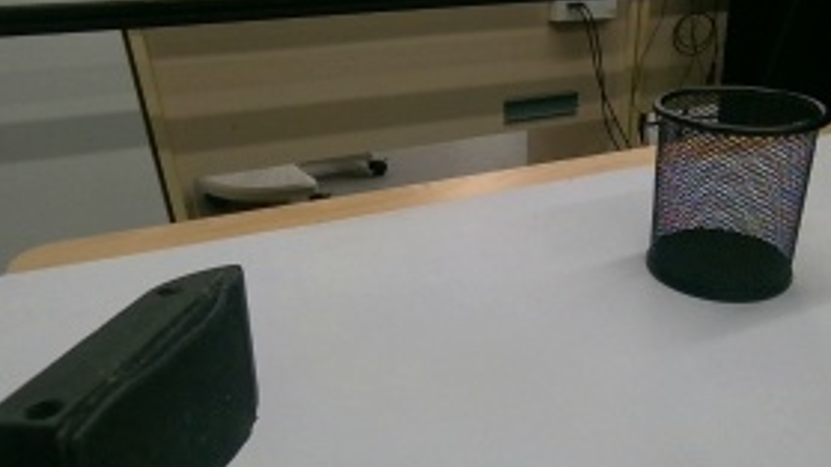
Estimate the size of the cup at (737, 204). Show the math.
Physical span: about 12.6 cm
Opposite edges: (733, 302), (742, 88)
Span in pixels = sqrt((742 - 733)^2 + (302 - 88)^2) = 214 px
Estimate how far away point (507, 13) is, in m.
1.52
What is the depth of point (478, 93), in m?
1.58
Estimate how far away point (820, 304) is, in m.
0.35
